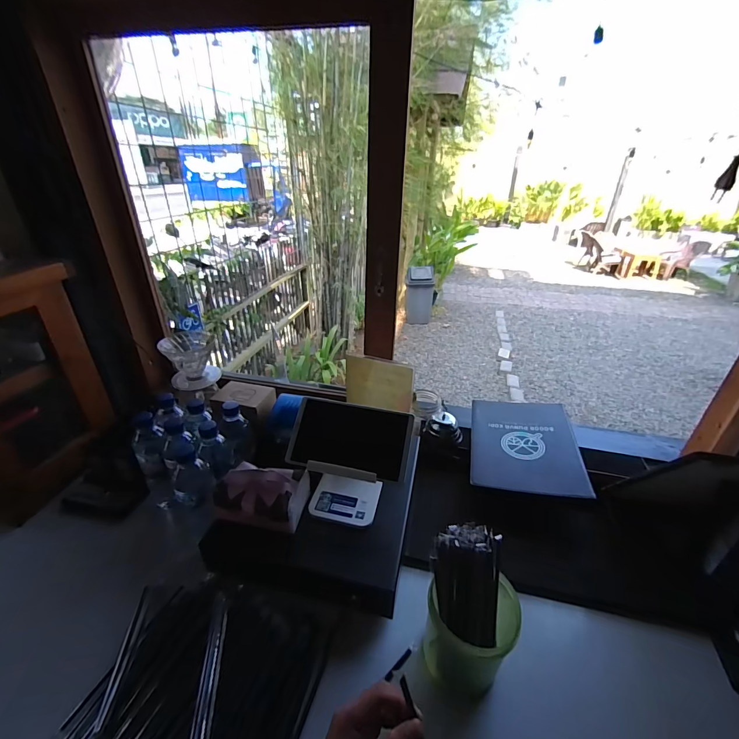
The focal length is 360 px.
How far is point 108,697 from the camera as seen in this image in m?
0.47

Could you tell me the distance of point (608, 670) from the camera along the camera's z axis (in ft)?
1.97

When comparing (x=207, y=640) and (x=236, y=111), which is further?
(x=236, y=111)

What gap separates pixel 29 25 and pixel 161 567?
1002 millimetres

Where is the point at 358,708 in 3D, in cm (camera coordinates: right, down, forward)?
(-1.1, 32.9, 34.8)

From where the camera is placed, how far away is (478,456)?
2.687 ft

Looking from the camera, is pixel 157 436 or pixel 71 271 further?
pixel 71 271

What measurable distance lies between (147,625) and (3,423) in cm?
48.8

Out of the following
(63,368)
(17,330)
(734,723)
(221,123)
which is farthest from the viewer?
(221,123)

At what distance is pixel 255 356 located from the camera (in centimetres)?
281.0

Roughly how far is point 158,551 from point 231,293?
6.690 feet

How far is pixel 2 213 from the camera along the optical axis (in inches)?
27.91

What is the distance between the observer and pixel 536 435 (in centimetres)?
86.3

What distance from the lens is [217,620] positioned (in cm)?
52.8

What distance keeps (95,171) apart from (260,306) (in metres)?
2.05

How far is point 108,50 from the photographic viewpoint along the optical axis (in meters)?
1.33

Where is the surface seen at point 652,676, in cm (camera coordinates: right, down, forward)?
(45.4, 49.3, 57.6)

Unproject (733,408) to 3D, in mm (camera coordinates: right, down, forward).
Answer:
(726, 78, 715)

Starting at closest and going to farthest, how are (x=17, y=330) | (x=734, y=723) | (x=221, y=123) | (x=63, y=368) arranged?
(x=734, y=723), (x=17, y=330), (x=63, y=368), (x=221, y=123)

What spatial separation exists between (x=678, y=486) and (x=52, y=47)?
4.675 ft

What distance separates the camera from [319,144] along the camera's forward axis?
2497 millimetres

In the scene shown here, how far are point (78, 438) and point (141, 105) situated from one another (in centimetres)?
155.3
